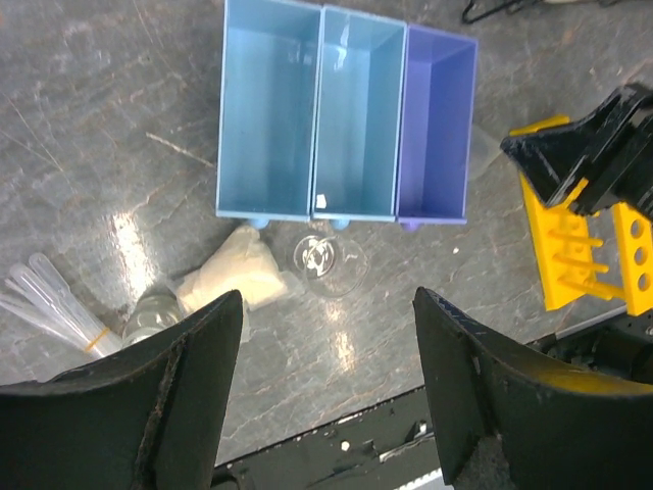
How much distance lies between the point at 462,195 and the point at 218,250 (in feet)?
0.76

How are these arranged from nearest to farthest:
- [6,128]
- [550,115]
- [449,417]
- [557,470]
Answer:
[557,470] → [449,417] → [6,128] → [550,115]

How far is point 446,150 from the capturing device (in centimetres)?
40.0

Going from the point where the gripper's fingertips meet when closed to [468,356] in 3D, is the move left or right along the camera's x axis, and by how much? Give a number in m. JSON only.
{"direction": "right", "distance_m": 0.033}

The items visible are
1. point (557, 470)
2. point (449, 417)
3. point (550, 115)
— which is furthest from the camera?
point (550, 115)

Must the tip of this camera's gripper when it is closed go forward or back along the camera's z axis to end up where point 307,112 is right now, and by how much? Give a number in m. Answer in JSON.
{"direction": "forward", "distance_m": 0.194}

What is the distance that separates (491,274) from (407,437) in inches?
8.71

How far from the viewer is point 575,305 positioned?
1.768 feet

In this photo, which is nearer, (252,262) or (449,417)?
(449,417)

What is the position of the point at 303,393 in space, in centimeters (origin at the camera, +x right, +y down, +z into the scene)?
(-3.1, 15.8, 43.0)

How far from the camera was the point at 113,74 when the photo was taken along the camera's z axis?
33.5 cm

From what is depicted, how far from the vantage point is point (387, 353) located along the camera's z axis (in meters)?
0.46

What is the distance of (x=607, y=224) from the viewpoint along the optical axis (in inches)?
21.12

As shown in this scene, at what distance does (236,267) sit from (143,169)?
12.0cm

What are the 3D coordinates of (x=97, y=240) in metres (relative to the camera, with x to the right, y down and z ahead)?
(-0.206, -0.006, 0.348)

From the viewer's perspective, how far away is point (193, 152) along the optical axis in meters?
0.36

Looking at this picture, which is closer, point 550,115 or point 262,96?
point 262,96

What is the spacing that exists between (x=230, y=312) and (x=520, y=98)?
1.524 feet

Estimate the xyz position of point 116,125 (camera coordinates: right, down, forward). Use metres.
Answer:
(-0.185, -0.104, 0.341)

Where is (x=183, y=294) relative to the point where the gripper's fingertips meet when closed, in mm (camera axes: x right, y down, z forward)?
(-130, 23, 202)

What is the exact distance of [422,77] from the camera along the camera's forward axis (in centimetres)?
42.0

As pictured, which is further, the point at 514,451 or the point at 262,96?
the point at 262,96

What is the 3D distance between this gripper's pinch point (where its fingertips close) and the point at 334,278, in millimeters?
274

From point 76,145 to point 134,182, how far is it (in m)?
0.05

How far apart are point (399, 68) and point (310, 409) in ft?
1.16

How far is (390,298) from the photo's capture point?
44.8 centimetres

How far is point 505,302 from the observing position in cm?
49.9
